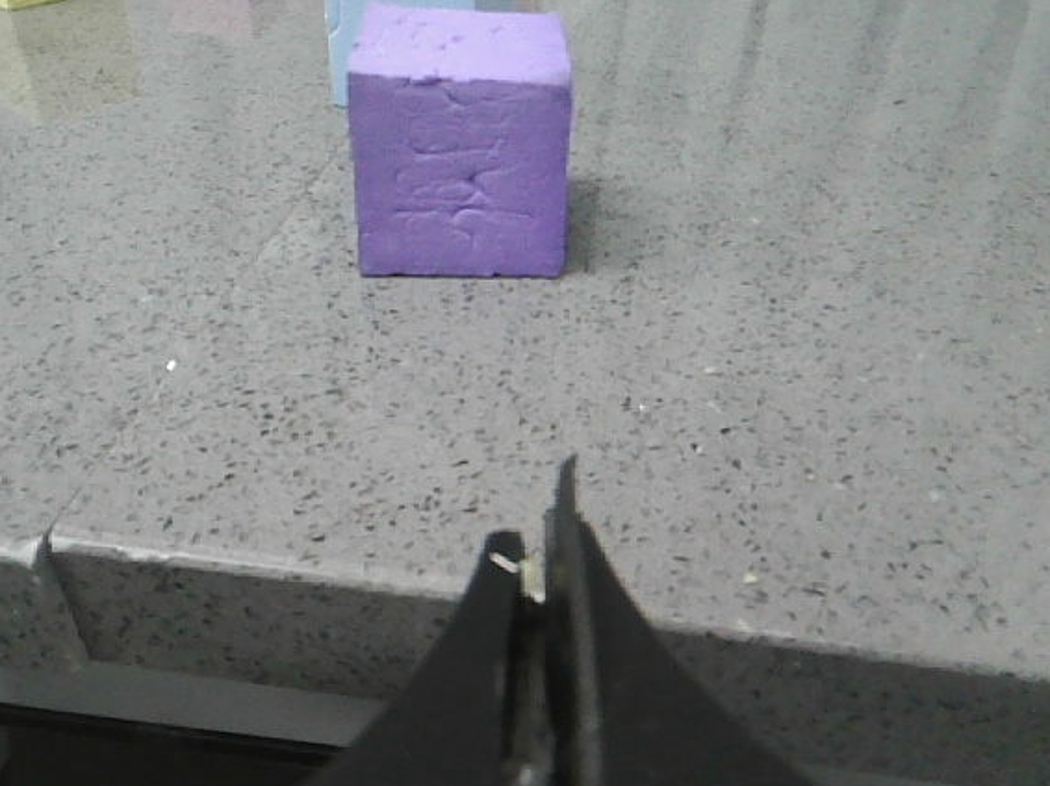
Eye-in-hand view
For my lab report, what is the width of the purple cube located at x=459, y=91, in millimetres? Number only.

57

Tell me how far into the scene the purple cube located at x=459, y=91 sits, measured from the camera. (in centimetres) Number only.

23

